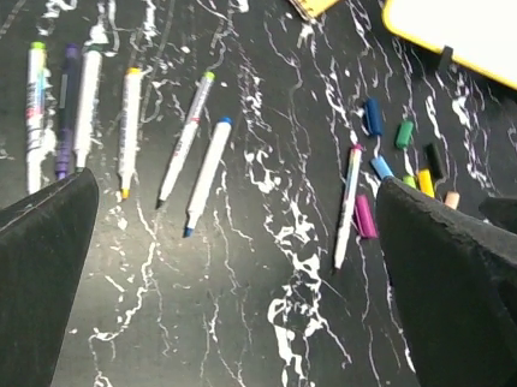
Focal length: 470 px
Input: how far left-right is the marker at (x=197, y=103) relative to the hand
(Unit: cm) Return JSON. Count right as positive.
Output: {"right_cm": -3.7}
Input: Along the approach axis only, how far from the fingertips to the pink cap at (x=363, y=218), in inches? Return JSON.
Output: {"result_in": 5.8}
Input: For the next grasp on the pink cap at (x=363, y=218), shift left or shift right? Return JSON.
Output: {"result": "right"}
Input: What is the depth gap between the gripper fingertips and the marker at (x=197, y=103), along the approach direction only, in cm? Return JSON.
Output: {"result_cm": 20.6}
